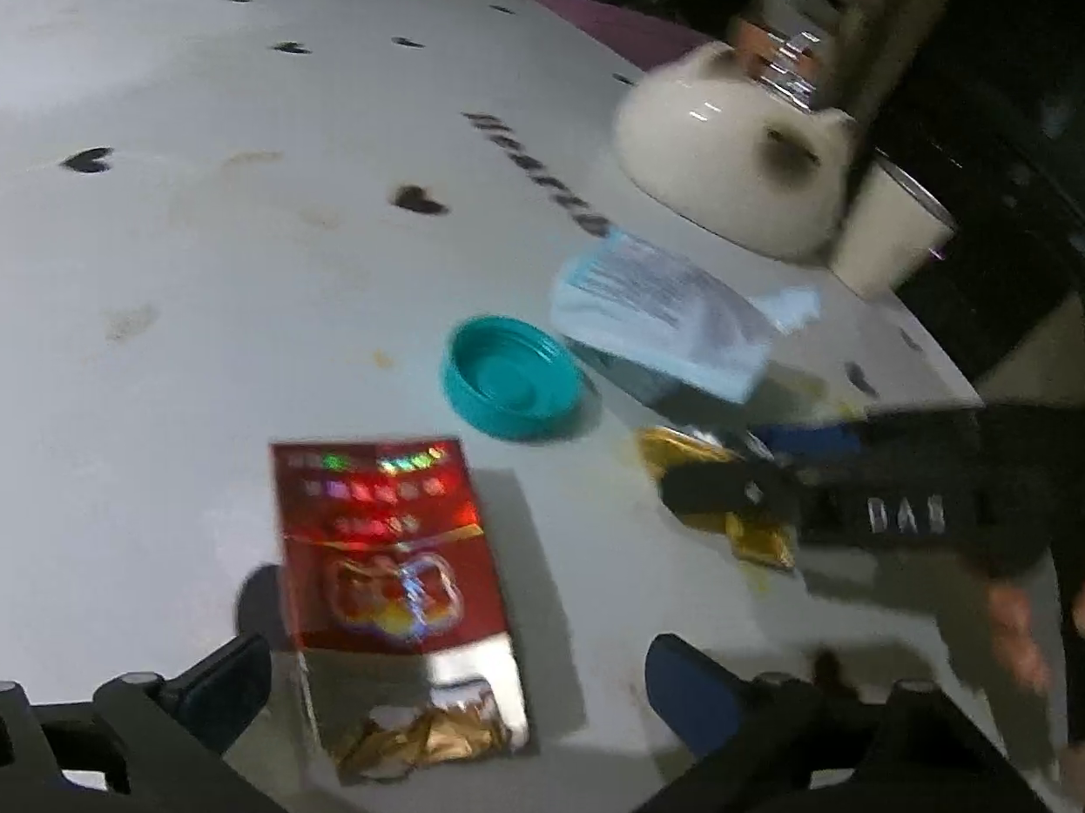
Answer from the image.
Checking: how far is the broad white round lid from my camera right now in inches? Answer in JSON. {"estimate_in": null}
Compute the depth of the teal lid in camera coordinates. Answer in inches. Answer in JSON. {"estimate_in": 9.1}
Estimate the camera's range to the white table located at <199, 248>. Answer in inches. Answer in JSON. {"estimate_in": 9.3}
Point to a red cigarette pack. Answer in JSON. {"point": [392, 552]}
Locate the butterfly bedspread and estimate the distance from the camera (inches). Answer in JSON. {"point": null, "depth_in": null}
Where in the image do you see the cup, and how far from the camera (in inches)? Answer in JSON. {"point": [887, 231], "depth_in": 15.1}
